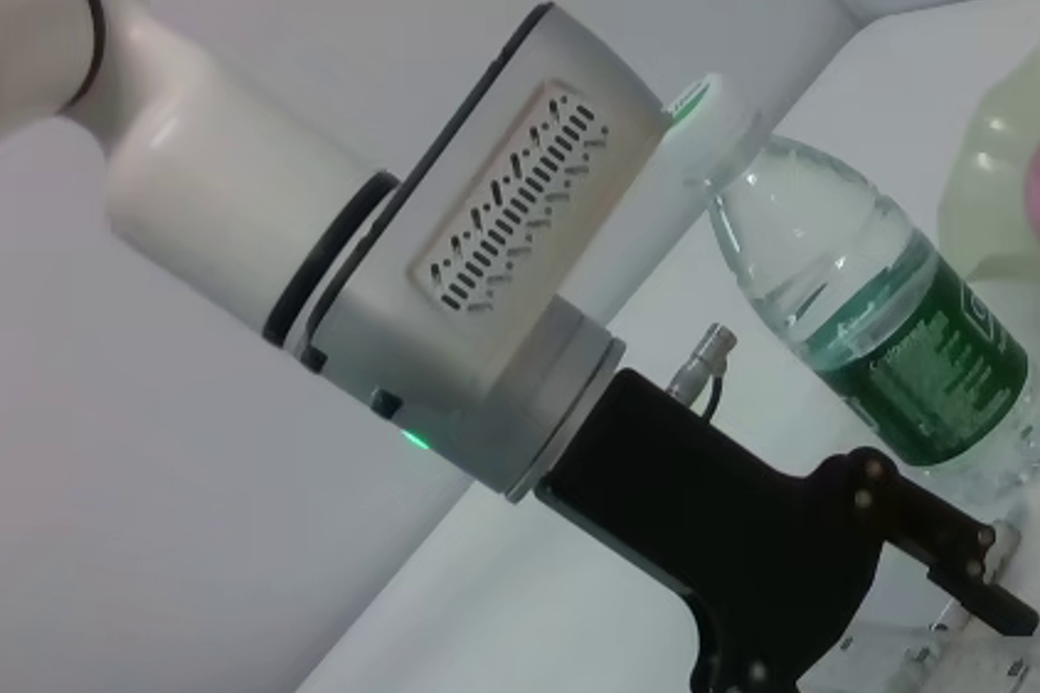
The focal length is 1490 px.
the bottle aperture needed:
0.057 m
the bottle measured length:
0.181 m
the bottle camera range:
0.490 m
